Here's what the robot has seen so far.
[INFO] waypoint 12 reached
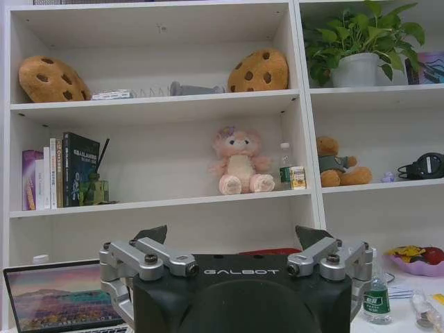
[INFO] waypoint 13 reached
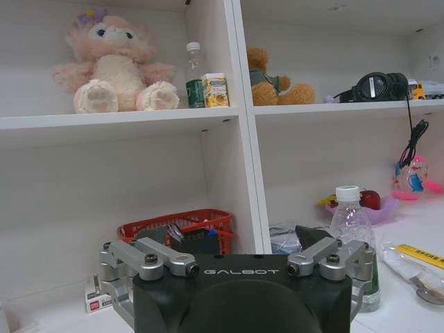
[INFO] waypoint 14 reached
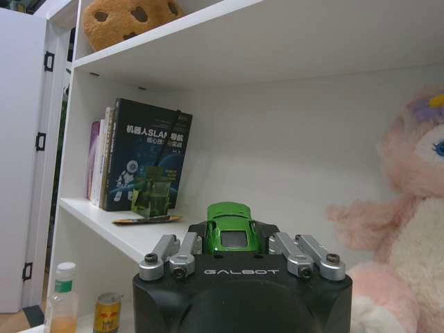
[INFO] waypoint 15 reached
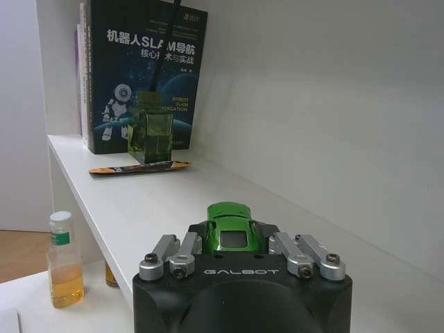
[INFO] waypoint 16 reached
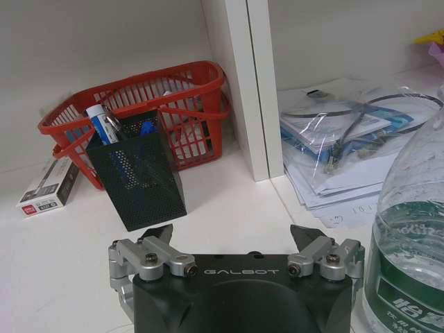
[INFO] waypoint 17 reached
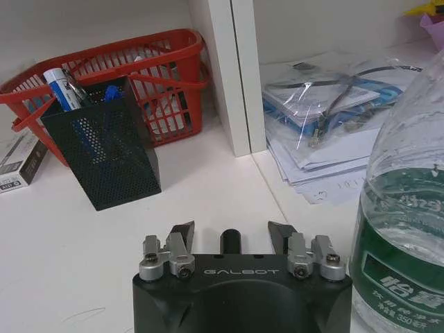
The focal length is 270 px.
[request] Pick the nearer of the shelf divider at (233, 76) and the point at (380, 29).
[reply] shelf divider at (233, 76)
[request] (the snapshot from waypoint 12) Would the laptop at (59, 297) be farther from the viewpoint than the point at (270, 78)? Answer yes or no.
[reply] no
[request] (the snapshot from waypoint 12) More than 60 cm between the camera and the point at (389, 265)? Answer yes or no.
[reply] yes
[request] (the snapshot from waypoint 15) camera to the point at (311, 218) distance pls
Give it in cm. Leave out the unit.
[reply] 34
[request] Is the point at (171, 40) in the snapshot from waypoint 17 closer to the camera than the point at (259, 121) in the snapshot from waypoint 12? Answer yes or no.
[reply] yes
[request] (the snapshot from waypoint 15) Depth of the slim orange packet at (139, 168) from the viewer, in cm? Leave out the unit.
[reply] 41
